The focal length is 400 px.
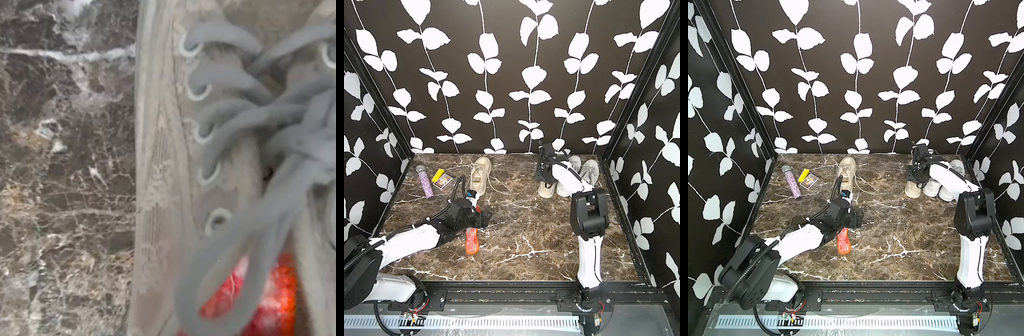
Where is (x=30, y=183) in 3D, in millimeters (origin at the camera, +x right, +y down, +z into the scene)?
(-68, 8, 193)

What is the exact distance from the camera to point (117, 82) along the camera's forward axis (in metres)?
0.198

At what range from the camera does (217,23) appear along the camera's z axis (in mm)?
140

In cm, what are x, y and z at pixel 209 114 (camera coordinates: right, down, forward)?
(1.2, -1.4, 12.6)

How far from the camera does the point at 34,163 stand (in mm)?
194

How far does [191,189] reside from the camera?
123 mm

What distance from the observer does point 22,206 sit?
0.192 metres

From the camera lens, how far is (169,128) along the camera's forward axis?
0.135 metres

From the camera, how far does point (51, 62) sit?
20.1 cm

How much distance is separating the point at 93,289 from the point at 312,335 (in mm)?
109

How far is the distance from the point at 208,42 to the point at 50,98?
0.092 m

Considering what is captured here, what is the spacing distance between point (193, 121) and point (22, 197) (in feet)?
0.342

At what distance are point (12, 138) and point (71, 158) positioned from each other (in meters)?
0.032

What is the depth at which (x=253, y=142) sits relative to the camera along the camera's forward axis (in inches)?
4.67

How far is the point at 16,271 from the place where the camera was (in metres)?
0.187

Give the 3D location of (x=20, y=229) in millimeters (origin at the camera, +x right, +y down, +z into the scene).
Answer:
(-73, 29, 190)
